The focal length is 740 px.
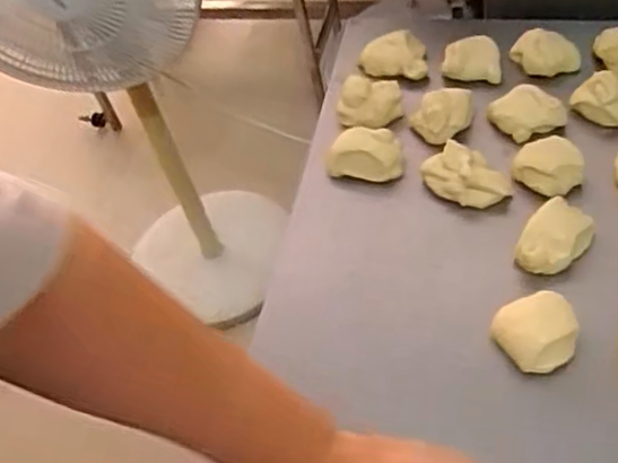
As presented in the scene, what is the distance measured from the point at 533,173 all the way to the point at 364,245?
16.4cm

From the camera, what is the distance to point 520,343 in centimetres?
53.5

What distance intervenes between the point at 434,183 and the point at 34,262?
1.226ft

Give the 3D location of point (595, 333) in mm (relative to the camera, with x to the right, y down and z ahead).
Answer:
(225, 82, 557)

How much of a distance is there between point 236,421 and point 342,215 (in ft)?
0.892

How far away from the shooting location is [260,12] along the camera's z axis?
2.172 m

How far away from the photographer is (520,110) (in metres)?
0.679

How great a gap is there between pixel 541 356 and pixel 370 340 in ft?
0.453

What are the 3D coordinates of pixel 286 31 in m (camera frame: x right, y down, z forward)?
(-0.058, -0.576, 2.144)

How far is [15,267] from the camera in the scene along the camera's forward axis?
0.367m

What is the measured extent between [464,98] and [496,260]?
191 millimetres

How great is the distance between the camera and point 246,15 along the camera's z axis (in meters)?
2.211

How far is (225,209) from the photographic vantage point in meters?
1.741

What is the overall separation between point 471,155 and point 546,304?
6.80 inches

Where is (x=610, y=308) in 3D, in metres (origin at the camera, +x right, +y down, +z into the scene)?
(0.242, 0.064, 0.566)

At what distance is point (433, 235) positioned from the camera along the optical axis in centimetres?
64.6

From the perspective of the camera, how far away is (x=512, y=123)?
688mm

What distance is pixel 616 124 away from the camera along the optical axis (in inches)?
26.63
